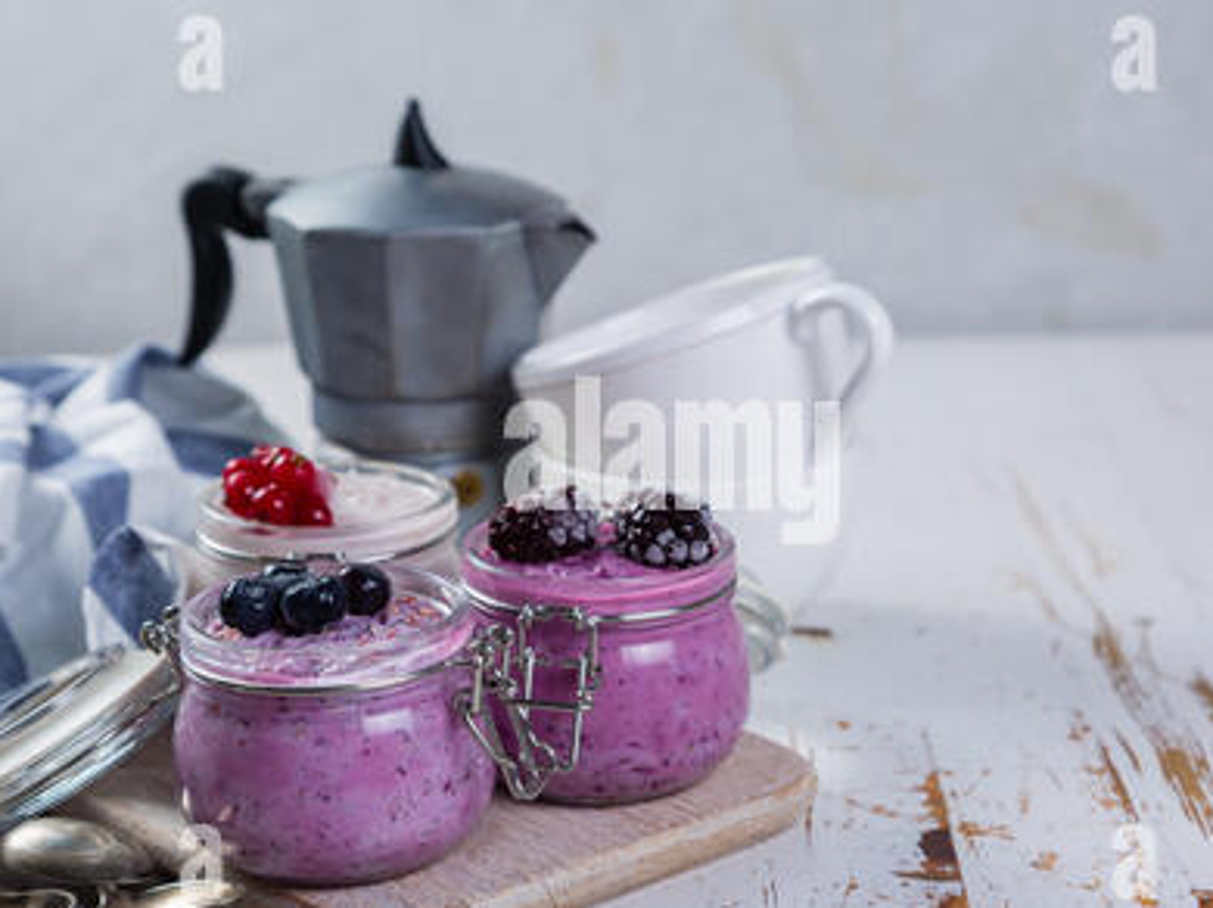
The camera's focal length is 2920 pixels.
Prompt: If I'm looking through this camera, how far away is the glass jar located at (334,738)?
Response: 730 millimetres

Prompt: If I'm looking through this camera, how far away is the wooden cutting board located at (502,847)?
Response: 768 millimetres

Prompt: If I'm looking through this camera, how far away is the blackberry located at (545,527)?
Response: 790 millimetres

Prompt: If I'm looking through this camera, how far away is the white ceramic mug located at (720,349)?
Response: 892 millimetres

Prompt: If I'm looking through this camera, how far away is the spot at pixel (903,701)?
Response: 901 millimetres

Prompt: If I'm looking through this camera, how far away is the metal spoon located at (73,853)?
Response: 756 millimetres

